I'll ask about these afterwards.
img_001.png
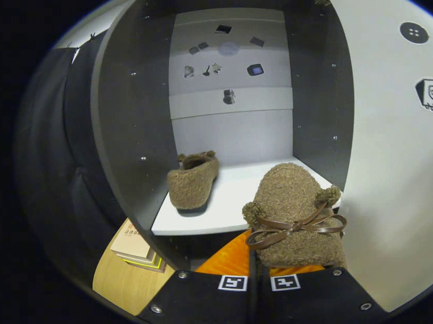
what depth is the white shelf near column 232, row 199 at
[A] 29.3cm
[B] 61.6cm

[A] 29.3cm

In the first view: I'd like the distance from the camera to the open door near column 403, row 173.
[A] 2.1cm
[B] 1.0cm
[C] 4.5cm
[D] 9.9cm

[D] 9.9cm

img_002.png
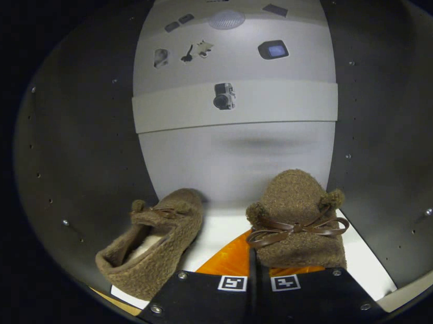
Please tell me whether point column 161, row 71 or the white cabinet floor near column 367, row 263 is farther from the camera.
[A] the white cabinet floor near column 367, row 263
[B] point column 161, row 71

[B] point column 161, row 71

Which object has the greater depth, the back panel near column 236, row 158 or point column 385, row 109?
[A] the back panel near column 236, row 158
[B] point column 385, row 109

[A] the back panel near column 236, row 158

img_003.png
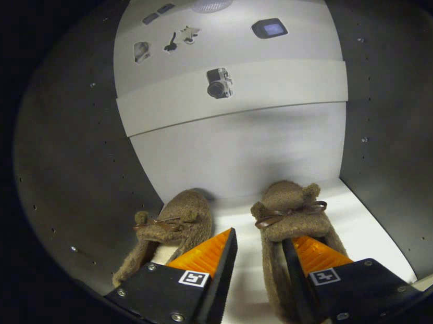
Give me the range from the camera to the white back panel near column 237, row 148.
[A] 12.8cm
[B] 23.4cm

[B] 23.4cm

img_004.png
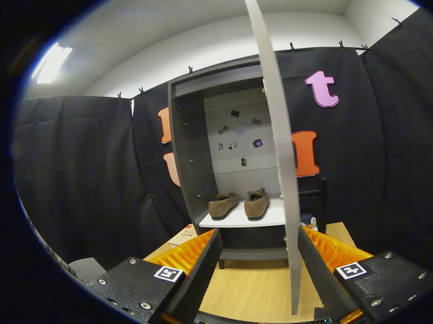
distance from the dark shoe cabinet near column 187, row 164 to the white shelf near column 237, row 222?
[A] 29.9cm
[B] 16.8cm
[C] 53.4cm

[A] 29.9cm

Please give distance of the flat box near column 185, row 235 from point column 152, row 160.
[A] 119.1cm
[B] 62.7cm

[B] 62.7cm

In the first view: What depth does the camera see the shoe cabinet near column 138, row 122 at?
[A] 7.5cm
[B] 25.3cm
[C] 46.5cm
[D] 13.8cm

[B] 25.3cm

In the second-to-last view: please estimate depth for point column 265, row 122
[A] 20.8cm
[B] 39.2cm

[A] 20.8cm

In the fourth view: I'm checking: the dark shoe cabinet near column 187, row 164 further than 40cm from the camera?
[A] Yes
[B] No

[A] Yes

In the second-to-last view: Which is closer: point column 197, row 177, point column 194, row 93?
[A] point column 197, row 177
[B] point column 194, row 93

[B] point column 194, row 93

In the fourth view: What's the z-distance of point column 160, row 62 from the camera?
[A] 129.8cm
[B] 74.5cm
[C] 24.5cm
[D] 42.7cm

[A] 129.8cm

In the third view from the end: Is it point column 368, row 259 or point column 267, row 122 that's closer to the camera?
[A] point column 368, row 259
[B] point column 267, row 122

[A] point column 368, row 259

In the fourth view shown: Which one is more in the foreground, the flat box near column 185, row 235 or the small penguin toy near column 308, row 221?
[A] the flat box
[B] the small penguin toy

[B] the small penguin toy

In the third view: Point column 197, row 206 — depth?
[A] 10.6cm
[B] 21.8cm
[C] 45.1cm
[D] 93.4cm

[B] 21.8cm

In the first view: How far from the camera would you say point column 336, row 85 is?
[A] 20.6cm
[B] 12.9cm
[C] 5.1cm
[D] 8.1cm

[A] 20.6cm

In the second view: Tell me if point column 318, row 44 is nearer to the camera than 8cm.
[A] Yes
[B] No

[B] No

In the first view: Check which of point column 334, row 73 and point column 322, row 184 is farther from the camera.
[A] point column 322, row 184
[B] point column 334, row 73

[A] point column 322, row 184

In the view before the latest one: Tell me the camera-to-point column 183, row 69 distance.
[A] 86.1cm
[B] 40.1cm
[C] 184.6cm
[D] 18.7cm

[D] 18.7cm

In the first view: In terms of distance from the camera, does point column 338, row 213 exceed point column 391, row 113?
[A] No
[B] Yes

[B] Yes

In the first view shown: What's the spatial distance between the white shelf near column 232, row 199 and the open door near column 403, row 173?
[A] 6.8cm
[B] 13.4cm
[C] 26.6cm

[C] 26.6cm

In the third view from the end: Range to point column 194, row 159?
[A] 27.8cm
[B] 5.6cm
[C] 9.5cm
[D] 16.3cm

[A] 27.8cm

